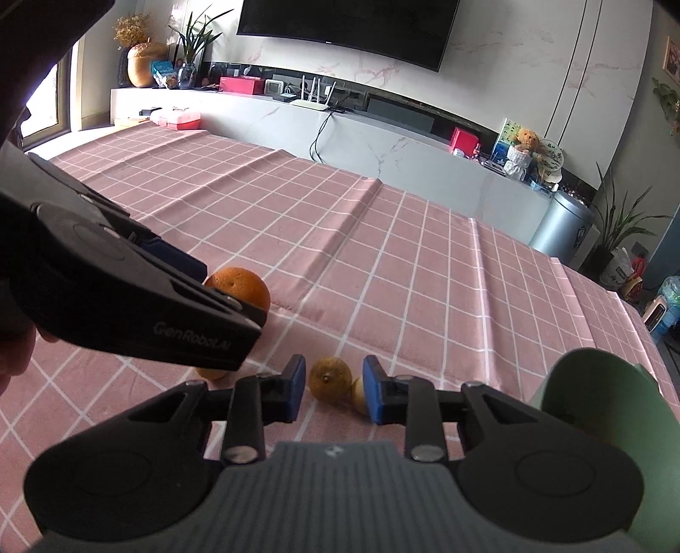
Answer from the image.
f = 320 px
What's the camera's distance to the point at (x=580, y=323)?

32 centimetres or so.

Pick the nearer of the point at (x=358, y=128) and the point at (x=240, y=257).

The nearer one is the point at (x=240, y=257).

Work out how far the point at (x=446, y=192) is from the camera's viewpoint.

I'd say 151 centimetres.

